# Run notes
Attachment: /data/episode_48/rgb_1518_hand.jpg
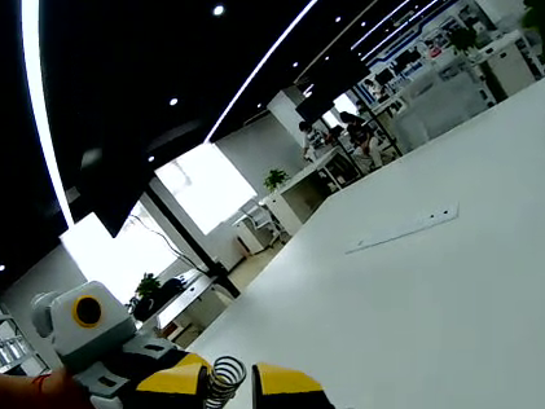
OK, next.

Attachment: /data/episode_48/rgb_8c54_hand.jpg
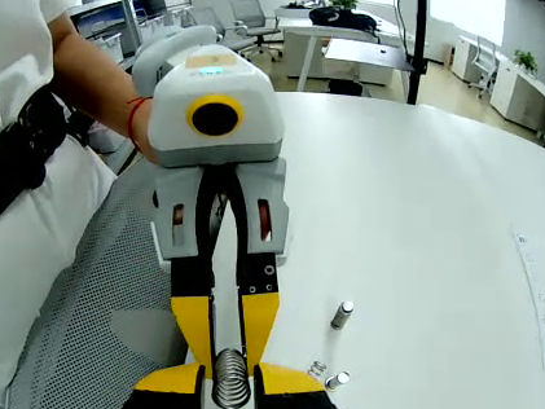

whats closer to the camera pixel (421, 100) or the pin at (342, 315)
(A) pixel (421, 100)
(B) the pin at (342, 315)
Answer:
B
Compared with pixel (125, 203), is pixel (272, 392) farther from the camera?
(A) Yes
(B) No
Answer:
B
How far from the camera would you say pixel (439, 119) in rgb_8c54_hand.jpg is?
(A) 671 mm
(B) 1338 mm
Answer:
A
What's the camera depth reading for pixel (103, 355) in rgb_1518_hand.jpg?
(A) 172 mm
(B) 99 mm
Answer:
A
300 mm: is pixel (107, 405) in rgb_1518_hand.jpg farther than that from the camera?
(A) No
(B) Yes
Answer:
A
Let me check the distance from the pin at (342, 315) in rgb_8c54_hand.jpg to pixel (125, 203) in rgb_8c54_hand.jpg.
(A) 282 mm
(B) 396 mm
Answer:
A
